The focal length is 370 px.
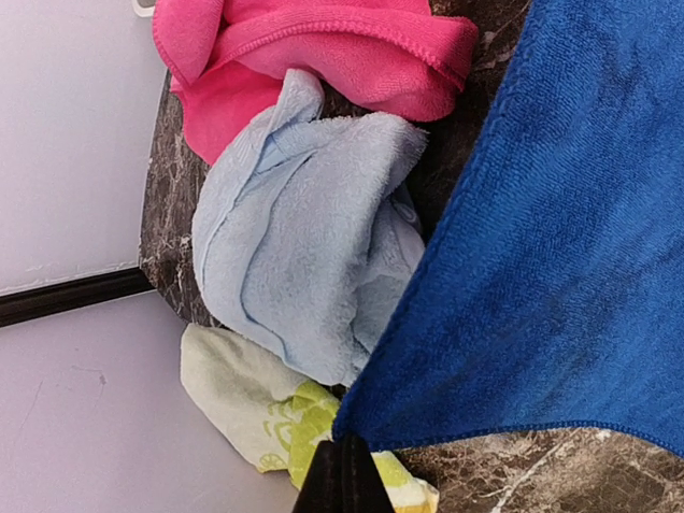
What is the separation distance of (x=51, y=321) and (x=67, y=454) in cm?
20.8

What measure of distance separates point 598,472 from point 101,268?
593mm

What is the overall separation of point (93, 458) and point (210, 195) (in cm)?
27.9

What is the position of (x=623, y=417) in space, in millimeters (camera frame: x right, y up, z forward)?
(147, -83, 140)

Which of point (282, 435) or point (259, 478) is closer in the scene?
point (282, 435)

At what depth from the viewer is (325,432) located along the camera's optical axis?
0.264 metres

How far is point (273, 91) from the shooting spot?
9.42 inches

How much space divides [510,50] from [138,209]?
0.477 m

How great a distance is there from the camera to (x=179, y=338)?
44.9 centimetres

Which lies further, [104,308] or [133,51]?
[104,308]

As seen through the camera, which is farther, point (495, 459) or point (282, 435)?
point (282, 435)

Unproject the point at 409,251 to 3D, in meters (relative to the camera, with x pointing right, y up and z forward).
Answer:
(0.034, 0.003, 0.186)

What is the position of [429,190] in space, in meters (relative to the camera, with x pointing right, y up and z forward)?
(0.050, 0.037, 0.204)

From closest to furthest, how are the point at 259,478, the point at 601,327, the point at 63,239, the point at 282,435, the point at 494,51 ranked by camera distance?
1. the point at 601,327
2. the point at 494,51
3. the point at 282,435
4. the point at 259,478
5. the point at 63,239

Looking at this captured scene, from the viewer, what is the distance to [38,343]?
340 mm

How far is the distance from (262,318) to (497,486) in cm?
19.4

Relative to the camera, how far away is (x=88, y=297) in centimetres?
43.3

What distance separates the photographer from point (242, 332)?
0.241m

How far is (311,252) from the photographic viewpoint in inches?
7.40

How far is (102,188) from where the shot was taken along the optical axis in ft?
1.303

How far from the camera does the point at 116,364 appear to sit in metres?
0.373

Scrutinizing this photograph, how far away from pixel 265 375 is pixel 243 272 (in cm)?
12.4

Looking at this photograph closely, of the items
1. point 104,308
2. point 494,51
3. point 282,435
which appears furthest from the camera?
point 104,308
